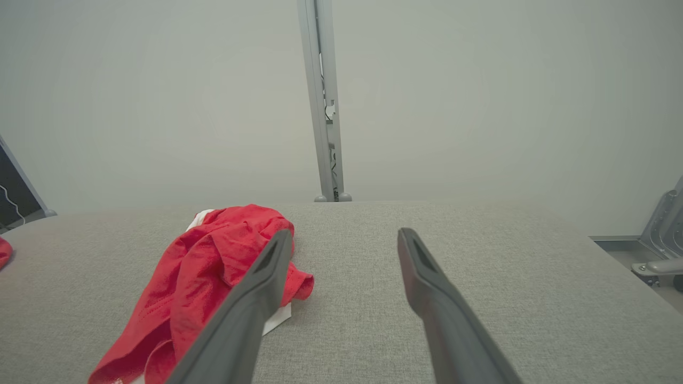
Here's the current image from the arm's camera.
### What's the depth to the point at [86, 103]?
~68.6 cm

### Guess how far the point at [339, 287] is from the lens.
~28.0 cm

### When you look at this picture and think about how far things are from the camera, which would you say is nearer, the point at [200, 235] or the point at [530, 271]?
the point at [200, 235]

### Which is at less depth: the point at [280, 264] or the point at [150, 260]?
the point at [280, 264]

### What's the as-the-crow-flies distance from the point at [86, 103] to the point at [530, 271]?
~105.5 cm

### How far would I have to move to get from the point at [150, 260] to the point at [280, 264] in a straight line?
~34.8 cm

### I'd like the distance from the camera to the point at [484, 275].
~28.9 cm

